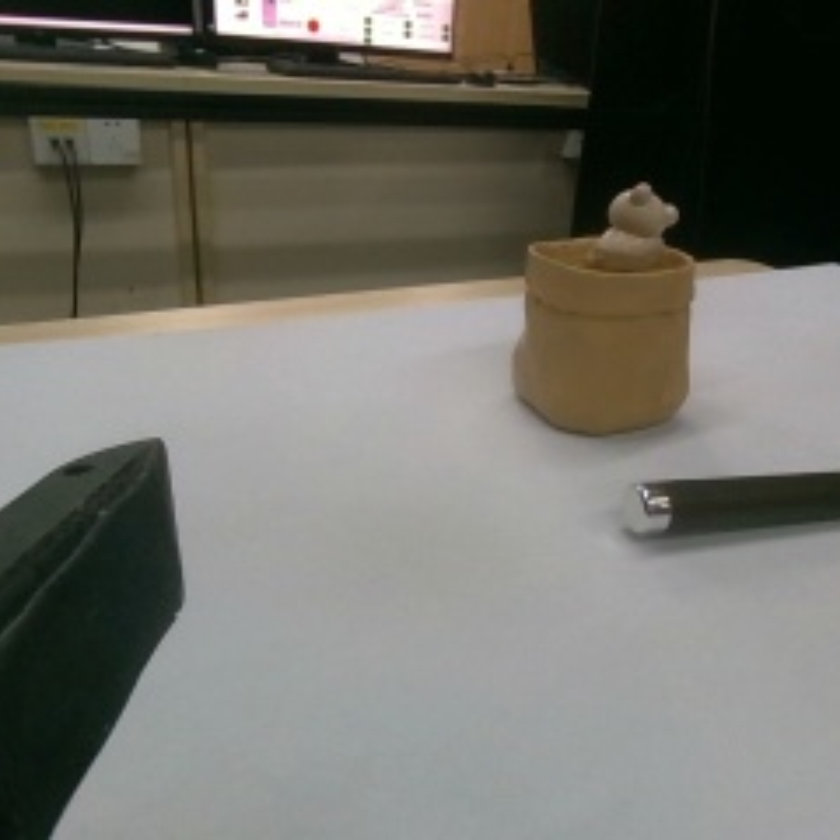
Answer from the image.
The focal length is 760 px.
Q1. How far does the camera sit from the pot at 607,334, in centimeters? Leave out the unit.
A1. 32.7

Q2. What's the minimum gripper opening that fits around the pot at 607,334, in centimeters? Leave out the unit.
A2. 7.5

